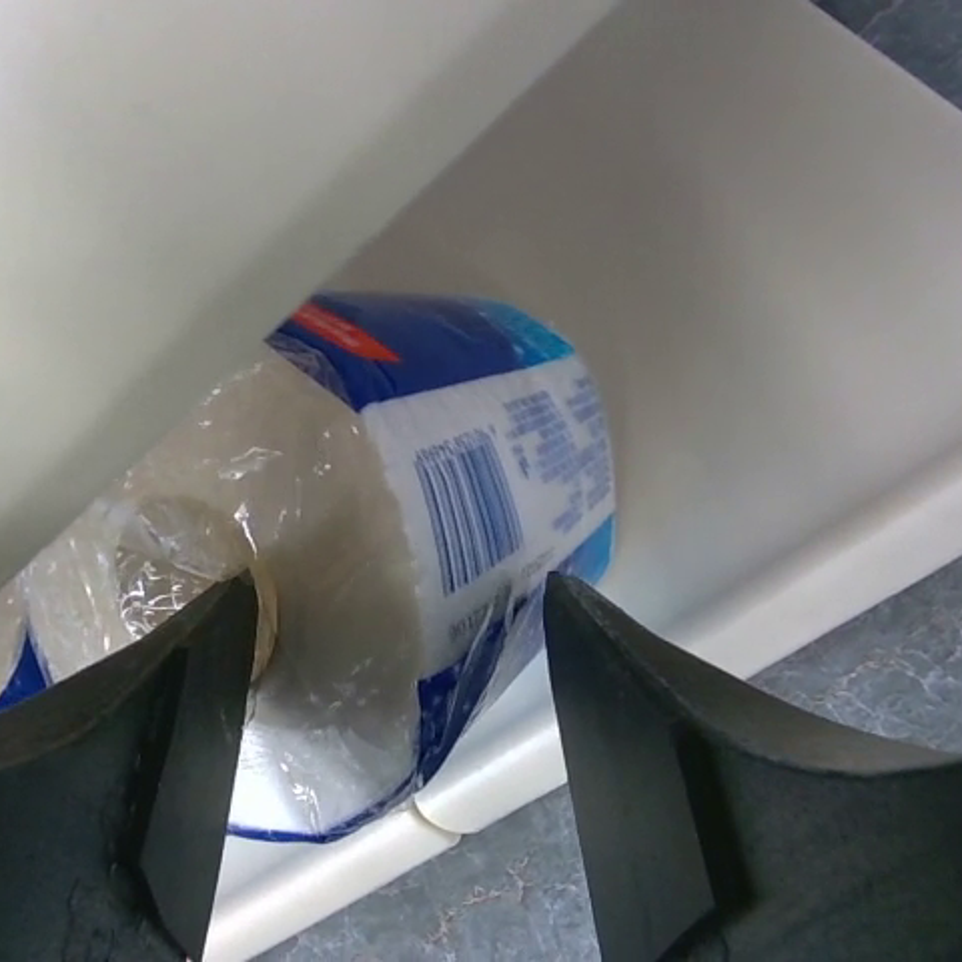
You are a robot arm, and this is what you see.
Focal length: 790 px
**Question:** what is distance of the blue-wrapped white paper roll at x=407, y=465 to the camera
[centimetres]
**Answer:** About 13.6 cm.

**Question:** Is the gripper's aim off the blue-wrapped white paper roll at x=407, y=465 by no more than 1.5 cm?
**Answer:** No.

